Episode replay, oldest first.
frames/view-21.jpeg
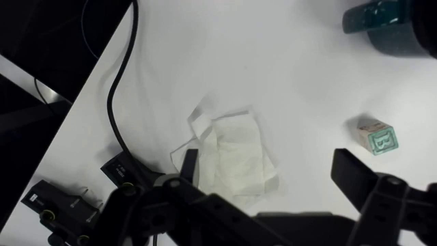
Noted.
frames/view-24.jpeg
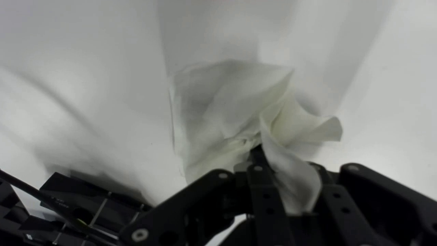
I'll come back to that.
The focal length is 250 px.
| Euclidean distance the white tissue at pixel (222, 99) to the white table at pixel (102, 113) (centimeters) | 10.0 |
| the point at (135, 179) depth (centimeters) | 24.0 |
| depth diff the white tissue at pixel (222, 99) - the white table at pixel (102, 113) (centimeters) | -3.6 |
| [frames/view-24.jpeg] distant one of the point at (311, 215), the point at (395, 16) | point at (395, 16) |
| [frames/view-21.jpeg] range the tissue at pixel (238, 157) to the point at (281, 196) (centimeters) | 8.9 |
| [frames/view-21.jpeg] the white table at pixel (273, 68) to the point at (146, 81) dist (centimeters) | 16.8 |
